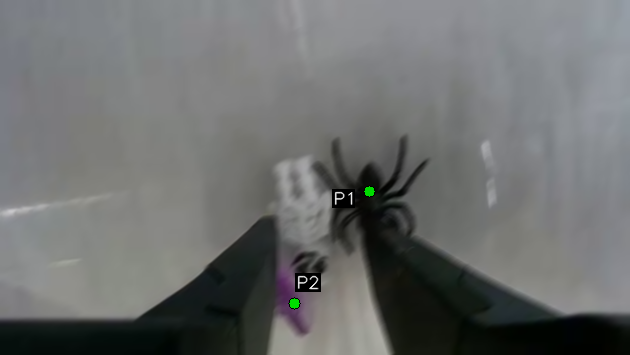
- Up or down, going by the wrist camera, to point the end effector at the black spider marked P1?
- up
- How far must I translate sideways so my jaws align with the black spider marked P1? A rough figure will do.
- right 0.01 meters
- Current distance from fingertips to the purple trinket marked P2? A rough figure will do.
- 0.02 meters
